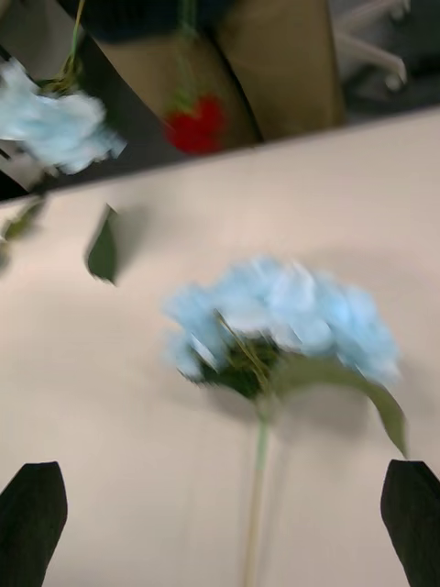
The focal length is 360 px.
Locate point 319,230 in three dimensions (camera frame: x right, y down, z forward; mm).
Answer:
(103, -63, 356)

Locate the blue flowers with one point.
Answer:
(284, 316)

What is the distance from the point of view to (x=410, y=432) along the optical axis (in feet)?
0.83

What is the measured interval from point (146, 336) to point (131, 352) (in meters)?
0.02

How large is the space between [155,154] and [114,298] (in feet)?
5.14

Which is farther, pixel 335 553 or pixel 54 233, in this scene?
pixel 54 233

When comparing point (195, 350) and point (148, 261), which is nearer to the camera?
point (195, 350)

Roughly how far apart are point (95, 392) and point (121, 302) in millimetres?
107

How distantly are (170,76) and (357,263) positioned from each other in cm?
39.7

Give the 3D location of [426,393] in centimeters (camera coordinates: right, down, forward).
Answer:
(15.2, 7.1, 25.7)

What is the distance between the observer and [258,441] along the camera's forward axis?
29.4 cm

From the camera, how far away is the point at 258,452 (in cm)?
29.0

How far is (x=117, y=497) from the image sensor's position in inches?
12.89

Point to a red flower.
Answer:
[193, 123]

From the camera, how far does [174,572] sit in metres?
0.28

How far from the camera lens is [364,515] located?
0.797 feet

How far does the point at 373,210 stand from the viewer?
1.110 ft

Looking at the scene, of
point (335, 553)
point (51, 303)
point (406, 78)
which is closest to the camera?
point (335, 553)

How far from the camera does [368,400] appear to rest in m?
0.27
